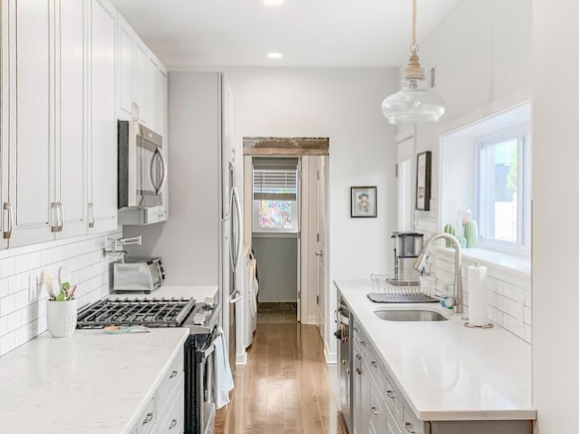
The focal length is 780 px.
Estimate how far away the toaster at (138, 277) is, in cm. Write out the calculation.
Edges: (112, 279), (165, 274)
Real size: about 31.8 cm
Size in the image = sqrt((165 - 112)^2 + (279 - 274)^2) = 53 px
Distance = focal length * real size / size in the image = 780 * 31.8 / 53 = 468.0 cm
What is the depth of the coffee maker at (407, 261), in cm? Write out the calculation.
Edges: (407, 232), (407, 285)
Real size: about 36.5 cm
Size in the image = 285 - 232 = 53 px
Distance = focal length * real size / size in the image = 780 * 36.5 / 53 = 537.2 cm
